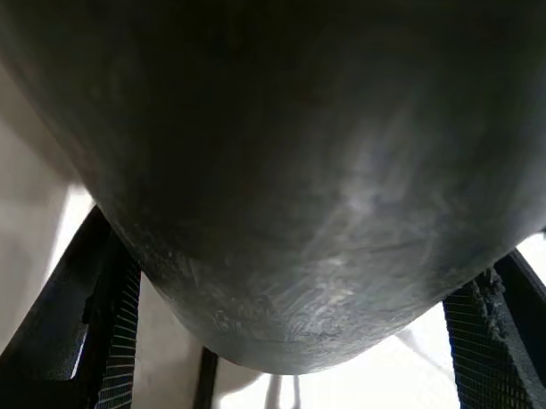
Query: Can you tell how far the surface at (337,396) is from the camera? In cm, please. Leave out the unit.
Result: 28.3
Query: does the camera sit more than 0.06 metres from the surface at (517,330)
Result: Yes
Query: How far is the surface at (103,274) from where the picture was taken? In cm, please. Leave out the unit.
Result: 9.9
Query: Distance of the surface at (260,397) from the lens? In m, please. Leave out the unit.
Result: 0.282
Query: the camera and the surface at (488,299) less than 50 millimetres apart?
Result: No
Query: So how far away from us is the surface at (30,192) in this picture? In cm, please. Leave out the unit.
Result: 29.7
